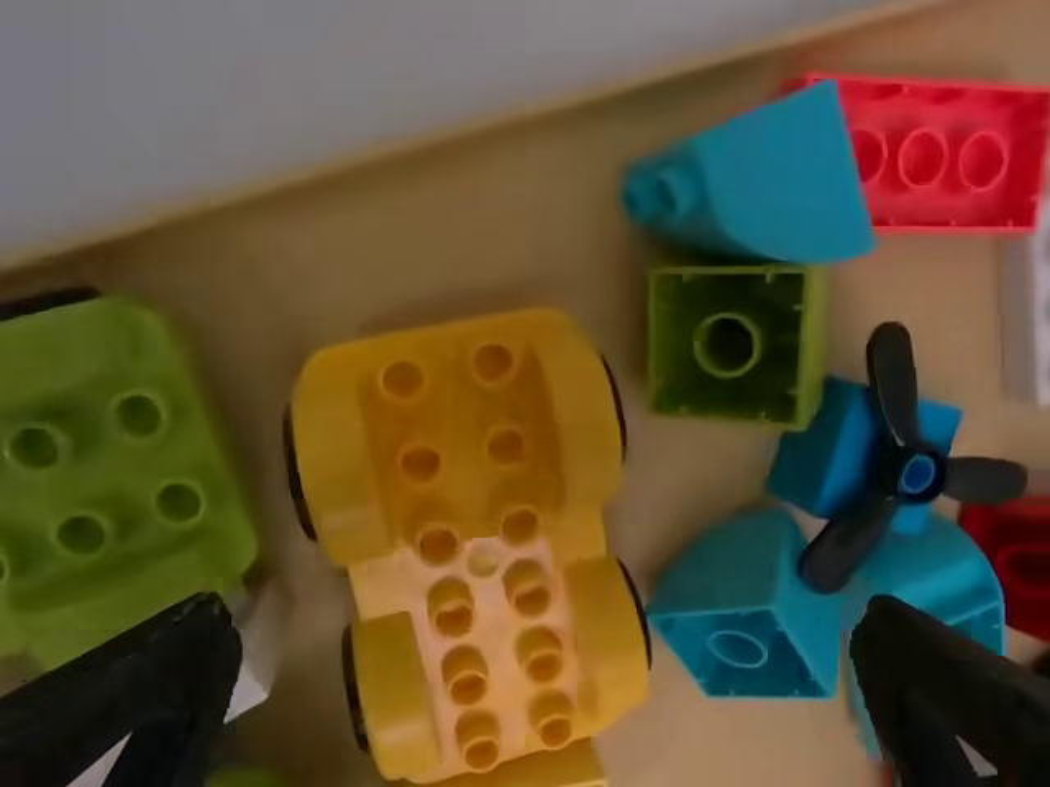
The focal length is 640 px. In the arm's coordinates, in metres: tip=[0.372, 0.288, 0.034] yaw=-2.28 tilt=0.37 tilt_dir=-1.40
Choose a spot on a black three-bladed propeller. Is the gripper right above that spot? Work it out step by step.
Black three-bladed propeller: at (893, 384)
Where the gripper would land: (503, 552)
Gap right in the image ~ 0.087 m
Gap up in the image ~ 0.030 m
Image right, in the arm's axes = (cos(yaw), sin(yaw)) = (cos(-2.28), sin(-2.28)) = (-0.651, -0.759)
Image up, in the arm's axes = (-sin(yaw), cos(yaw)) = (0.759, -0.651)
Move = gap right * image right + gap up * image up = 0.087 * (-0.651, -0.759) + 0.030 * (0.759, -0.651) = (-0.034, -0.086) m
Target = tip + move = (0.372, 0.288) + (-0.034, -0.086) = (0.338, 0.202) m
Distance to move = sqrt((-0.034)**2 + (-0.086)**2) = 0.092 m
Lined up (within 0.02 m)? 0.092 >= 0.02, so no
